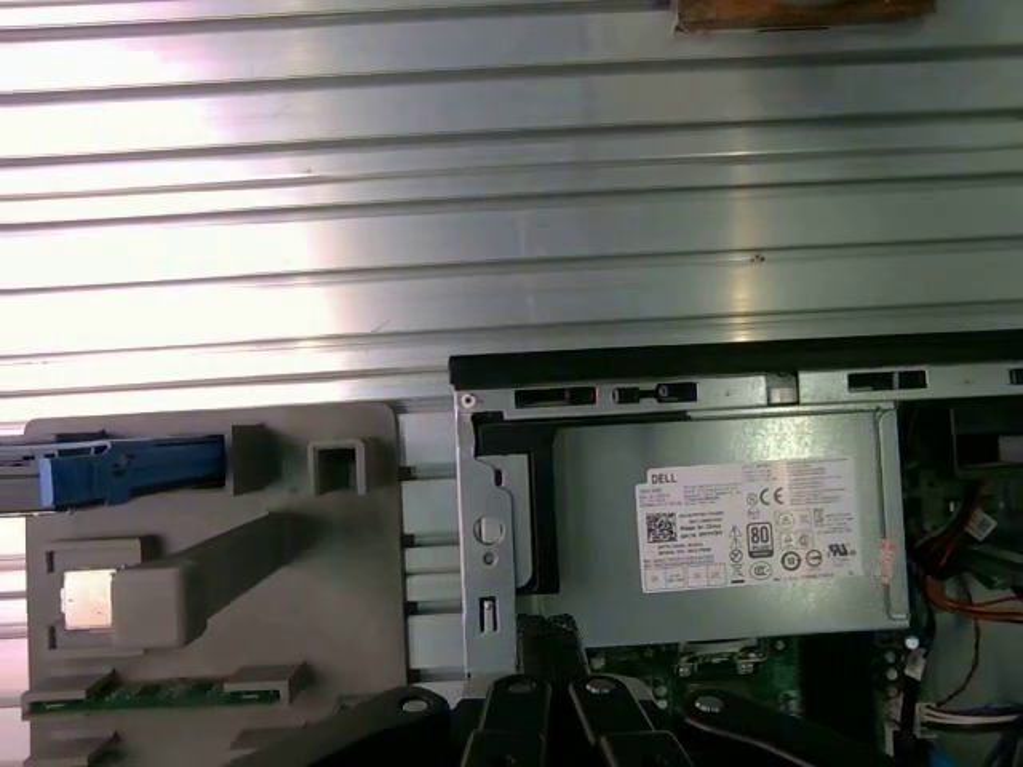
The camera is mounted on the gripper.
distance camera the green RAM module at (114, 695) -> roughly 344 millimetres
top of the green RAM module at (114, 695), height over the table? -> roughly 27 millimetres
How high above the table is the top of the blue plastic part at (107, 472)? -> roughly 162 millimetres
